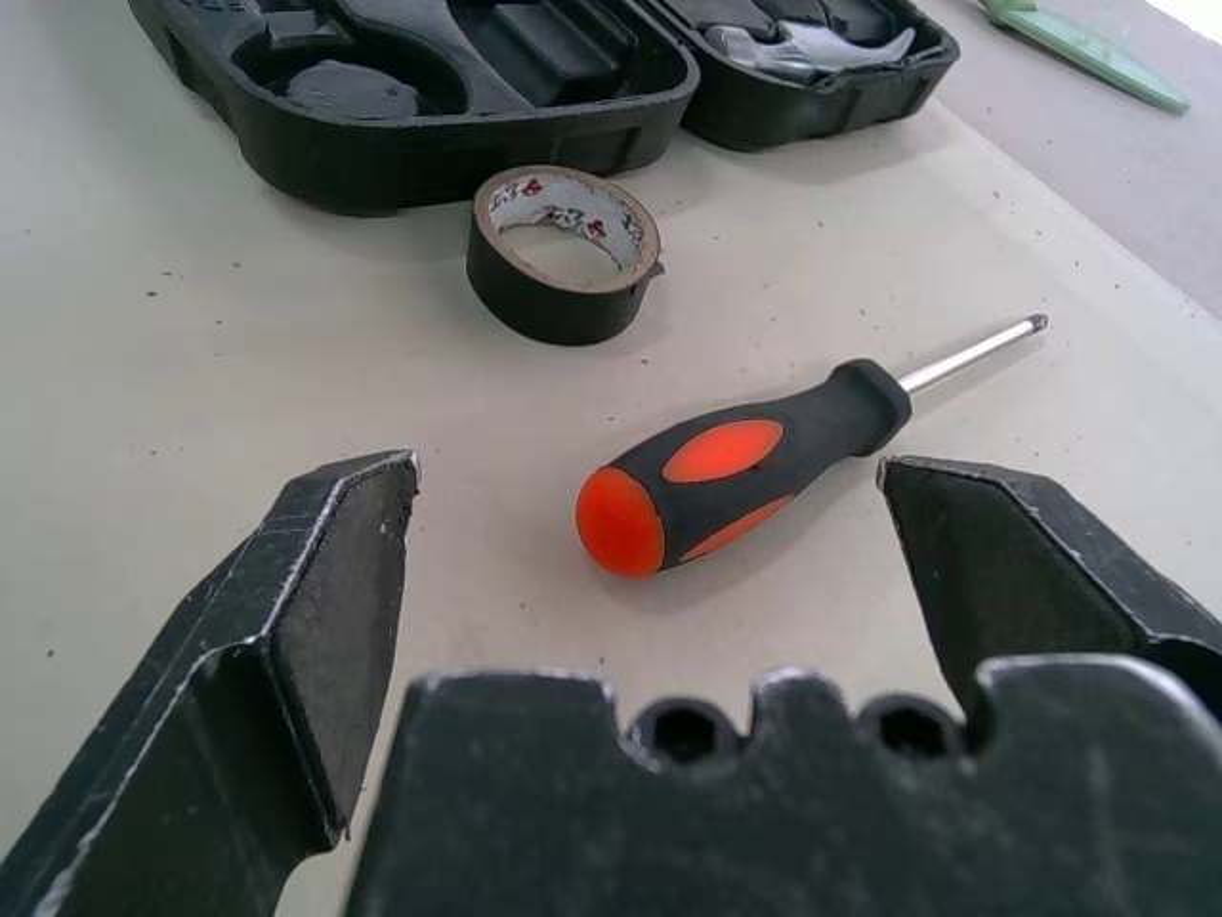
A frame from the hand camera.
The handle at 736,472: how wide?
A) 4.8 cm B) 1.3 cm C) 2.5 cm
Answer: C
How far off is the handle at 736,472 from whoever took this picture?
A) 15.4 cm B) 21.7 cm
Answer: A
